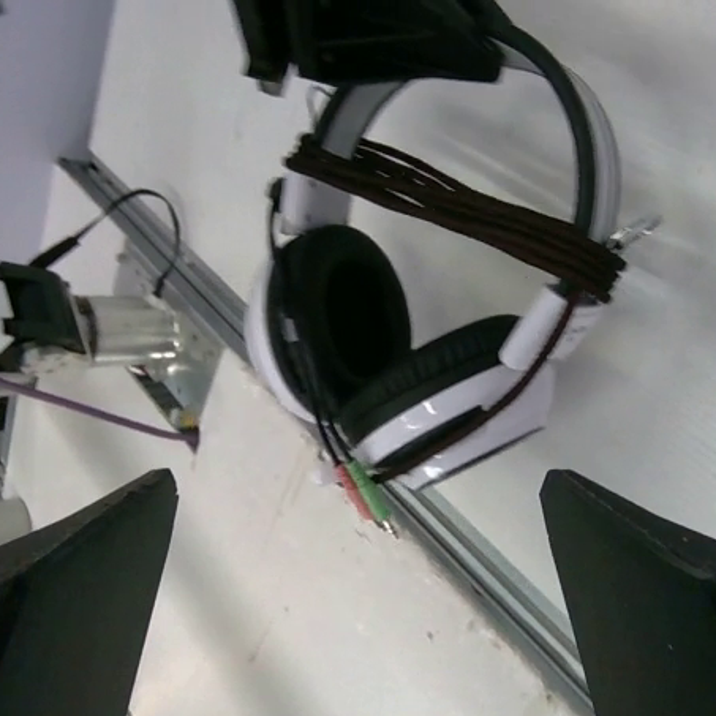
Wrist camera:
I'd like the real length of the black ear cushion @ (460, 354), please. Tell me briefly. About 0.088 m.
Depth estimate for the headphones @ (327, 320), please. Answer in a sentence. It's about 0.290 m away.
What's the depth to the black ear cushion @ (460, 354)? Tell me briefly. Somewhere near 0.252 m.
